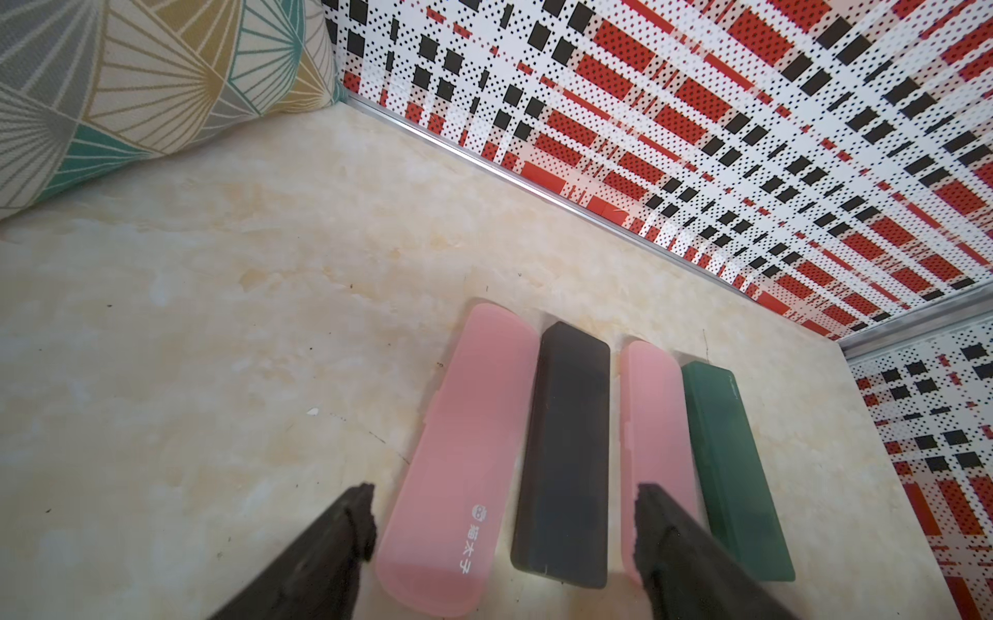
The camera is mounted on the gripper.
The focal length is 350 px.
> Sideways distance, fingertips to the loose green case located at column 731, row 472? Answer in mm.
Estimate: 232 mm to the right.
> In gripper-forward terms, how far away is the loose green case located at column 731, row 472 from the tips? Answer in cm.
Roughly 18.0 cm.
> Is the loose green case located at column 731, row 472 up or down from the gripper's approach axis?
It's down in the gripper's frame.
